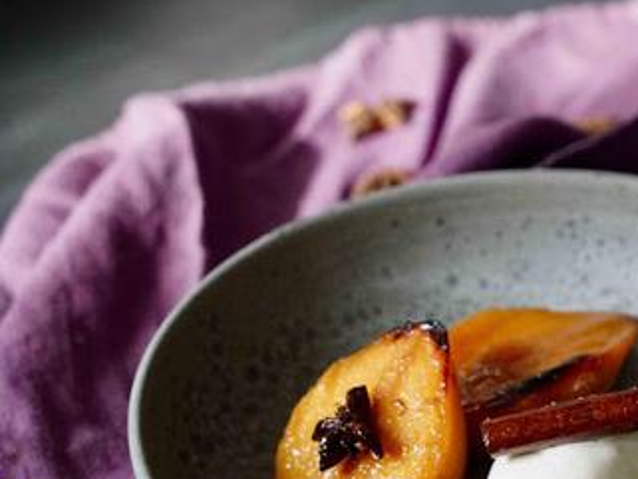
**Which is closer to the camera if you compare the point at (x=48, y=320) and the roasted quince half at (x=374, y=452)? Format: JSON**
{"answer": "roasted quince half at (x=374, y=452)"}

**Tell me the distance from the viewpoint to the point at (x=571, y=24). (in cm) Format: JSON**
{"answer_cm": 81.4}

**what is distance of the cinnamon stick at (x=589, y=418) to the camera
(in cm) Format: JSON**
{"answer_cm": 54.1}

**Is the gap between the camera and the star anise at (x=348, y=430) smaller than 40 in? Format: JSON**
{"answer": true}

